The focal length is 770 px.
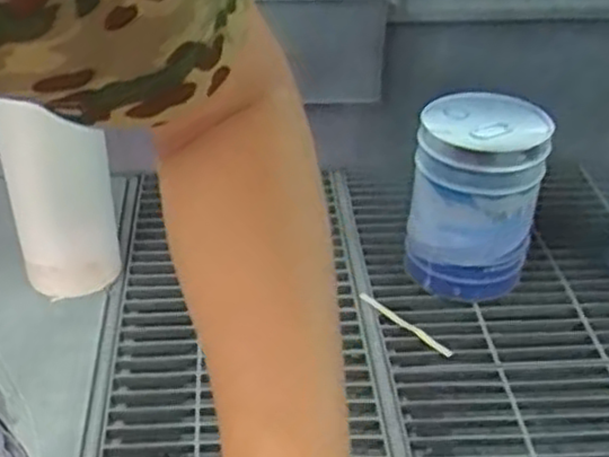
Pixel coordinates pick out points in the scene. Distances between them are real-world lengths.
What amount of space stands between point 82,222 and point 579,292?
3.670ft

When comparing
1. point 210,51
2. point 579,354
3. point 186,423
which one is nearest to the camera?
point 210,51

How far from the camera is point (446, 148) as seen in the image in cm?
151.8

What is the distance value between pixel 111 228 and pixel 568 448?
1030mm

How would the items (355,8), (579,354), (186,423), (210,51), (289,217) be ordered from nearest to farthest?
1. (210,51)
2. (289,217)
3. (186,423)
4. (579,354)
5. (355,8)

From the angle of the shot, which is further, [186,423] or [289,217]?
[186,423]

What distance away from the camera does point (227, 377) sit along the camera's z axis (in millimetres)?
357

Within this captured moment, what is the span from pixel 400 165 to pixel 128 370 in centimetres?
85.9

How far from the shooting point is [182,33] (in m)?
0.31

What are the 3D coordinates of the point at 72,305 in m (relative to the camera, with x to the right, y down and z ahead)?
(-0.498, 0.164, 1.622)

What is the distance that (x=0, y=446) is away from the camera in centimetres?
59.3

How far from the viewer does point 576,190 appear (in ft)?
6.93

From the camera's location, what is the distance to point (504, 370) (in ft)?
5.24

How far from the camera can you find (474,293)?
1.64 meters

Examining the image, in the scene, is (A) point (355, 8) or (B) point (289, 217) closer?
(B) point (289, 217)

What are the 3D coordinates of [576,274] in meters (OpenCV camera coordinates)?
(0.617, 0.108, 1.795)

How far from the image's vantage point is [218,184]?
1.225 feet

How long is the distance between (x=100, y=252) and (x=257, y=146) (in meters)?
1.34

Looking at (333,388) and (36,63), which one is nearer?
(36,63)

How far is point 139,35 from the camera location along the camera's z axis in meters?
0.30

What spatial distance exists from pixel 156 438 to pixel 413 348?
56.0 cm

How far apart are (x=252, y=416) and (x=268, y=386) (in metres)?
0.02

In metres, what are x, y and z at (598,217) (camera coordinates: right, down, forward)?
(0.745, -0.025, 2.024)
